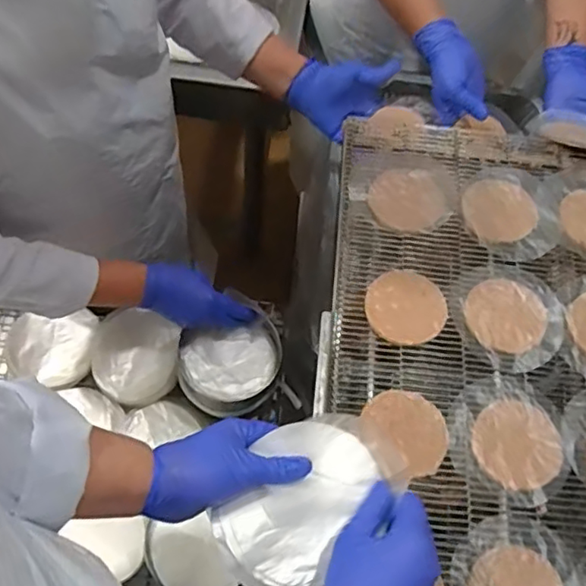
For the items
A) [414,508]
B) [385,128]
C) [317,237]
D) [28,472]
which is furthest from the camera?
[317,237]

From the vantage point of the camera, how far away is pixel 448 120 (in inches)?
31.32

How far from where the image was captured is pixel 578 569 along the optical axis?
21.51 inches

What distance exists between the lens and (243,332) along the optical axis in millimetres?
882

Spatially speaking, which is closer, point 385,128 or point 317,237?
point 385,128

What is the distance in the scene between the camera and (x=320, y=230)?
0.94m

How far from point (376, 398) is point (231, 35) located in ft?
1.72

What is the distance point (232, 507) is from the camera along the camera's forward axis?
0.47 m

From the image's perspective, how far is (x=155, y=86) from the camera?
763 mm

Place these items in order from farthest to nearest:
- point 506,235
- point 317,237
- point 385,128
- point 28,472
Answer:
point 317,237
point 385,128
point 506,235
point 28,472

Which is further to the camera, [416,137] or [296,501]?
[416,137]

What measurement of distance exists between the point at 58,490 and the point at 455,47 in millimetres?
697

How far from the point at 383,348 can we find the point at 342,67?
0.39m

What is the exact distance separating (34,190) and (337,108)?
401mm

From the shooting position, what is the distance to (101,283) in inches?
30.02

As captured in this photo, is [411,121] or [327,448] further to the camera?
[411,121]

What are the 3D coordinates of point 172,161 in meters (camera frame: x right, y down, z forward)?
(-0.175, -0.192, 0.879)

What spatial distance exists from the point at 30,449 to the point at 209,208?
1464 millimetres

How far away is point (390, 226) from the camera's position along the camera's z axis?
2.279ft

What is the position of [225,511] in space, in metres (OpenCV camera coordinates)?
(-0.053, 0.171, 0.473)

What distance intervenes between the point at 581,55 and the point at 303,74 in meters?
0.39

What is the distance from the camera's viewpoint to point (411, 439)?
58.1 centimetres

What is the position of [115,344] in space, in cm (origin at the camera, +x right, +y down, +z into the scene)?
(-26.2, 7.6, 89.3)
